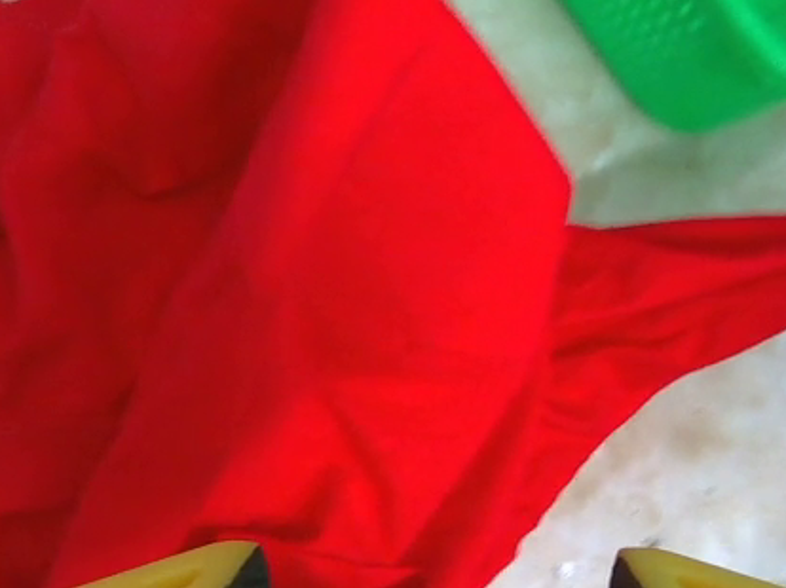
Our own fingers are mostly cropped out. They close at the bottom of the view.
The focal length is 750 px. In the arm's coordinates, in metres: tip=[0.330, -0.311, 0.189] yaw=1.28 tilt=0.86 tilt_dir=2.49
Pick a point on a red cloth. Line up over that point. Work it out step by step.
Red cloth: at (200, 165)
Going straight down, the gripper lands at: (237, 569)
Offset right in the picture ~ -0.030 m
Offset up in the picture ~ 0.116 m
Picture right, in the arm's axes = (cos(yaw), sin(yaw)) = (cos(1.28), sin(1.28)) = (0.287, 0.958)
Picture up, in the arm's axes = (-sin(yaw), cos(yaw)) = (-0.958, 0.287)
Move = offset right * picture right + offset up * picture up = -0.030 * (0.287, 0.958) + 0.116 * (-0.958, 0.287) = (-0.120, 0.005) m
Goal = tip + move = (0.330, -0.311) + (-0.120, 0.005) = (0.210, -0.306) m
Length of the move = sqrt((-0.120)**2 + 0.005**2) = 0.120 m
Lined up to begin with (within 0.02 m)? 0.120 >= 0.02, so no
